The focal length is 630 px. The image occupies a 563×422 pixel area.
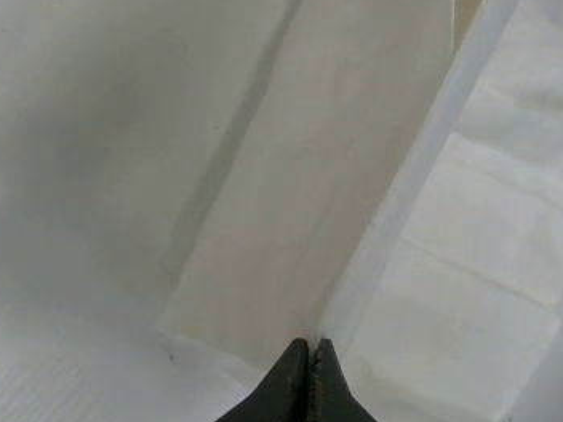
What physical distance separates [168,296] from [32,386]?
0.227 ft

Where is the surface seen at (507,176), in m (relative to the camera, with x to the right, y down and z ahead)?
(0.127, -0.019, 0.346)

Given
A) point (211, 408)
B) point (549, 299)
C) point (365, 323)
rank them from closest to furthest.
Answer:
point (211, 408) < point (365, 323) < point (549, 299)

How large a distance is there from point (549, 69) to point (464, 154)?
6.8cm

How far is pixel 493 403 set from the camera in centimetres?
35.9

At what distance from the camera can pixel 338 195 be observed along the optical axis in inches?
11.12

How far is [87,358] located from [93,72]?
0.406ft

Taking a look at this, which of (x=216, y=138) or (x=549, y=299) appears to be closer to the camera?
(x=216, y=138)

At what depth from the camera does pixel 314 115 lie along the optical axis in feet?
0.970

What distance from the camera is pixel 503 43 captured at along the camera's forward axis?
331 mm

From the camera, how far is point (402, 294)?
13.03 inches

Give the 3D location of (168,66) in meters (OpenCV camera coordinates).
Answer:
(-0.049, -0.063, 0.289)

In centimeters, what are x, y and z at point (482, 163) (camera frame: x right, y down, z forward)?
(11.0, -2.6, 34.0)

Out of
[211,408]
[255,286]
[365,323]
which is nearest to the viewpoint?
[255,286]

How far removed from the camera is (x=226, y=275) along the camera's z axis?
28.3 cm

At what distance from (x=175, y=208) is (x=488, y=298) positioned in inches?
7.22

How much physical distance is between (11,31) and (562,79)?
0.899ft

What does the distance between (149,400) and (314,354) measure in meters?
0.183

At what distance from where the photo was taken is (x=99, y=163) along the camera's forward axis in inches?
11.06

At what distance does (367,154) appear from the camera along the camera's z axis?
28.7cm

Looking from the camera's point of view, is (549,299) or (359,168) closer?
(359,168)

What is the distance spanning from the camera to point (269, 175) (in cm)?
29.4

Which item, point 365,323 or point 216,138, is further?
point 365,323
